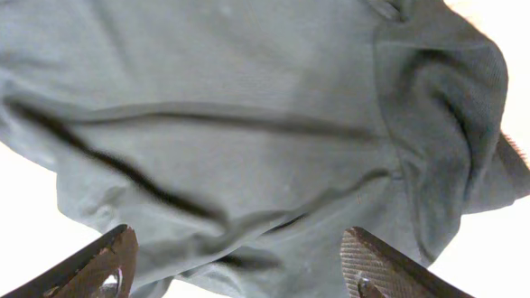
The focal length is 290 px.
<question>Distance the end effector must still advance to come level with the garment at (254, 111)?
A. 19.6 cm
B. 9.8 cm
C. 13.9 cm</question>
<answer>C</answer>
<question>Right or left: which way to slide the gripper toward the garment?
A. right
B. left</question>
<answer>A</answer>
